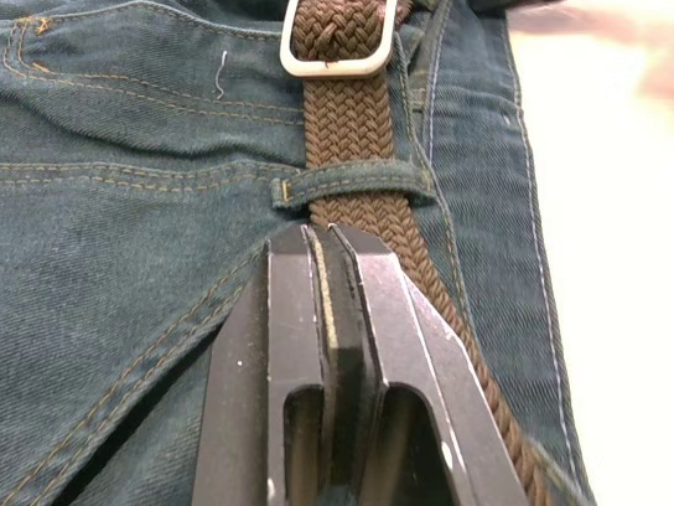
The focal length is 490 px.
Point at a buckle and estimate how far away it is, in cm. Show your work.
Position in the image: (356, 67)
Edge pixels: (284, 24), (394, 24)
Apparent size = 394 - 284 = 110 px
Physical size: about 3.1 cm
Distance from the camera = focal length * physical size / apparent size = 490 * 3.1 / 110 = 13.8 cm
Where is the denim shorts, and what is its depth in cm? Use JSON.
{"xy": [97, 135], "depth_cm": 15.1}
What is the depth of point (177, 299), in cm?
12.0
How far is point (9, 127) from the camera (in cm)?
15.8
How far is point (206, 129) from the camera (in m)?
0.151
